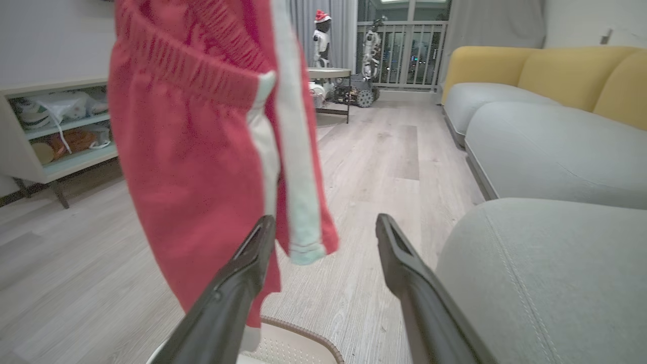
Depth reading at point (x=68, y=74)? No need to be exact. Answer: 1284 millimetres
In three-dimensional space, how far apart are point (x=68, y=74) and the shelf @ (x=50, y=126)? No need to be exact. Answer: 382 millimetres
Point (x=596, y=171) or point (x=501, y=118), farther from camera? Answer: Point (x=501, y=118)
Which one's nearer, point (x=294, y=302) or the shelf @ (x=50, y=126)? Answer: Point (x=294, y=302)
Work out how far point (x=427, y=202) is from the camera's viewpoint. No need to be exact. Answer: 1129 millimetres
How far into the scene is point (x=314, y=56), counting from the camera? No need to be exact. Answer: 3308 millimetres
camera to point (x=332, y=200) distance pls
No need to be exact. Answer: 1137 millimetres
